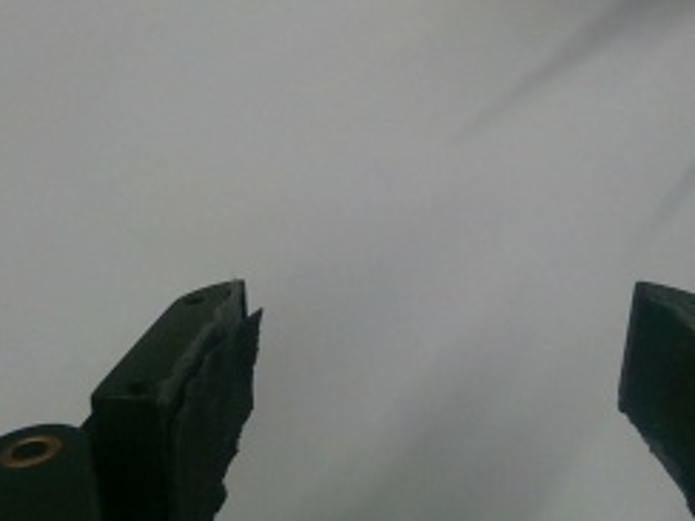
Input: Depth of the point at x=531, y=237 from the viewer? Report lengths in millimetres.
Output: 219 mm
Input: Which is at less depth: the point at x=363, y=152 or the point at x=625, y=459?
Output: The point at x=625, y=459
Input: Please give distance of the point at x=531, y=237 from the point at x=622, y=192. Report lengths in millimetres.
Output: 44 mm
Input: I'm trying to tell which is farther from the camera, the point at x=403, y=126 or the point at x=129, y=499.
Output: The point at x=403, y=126
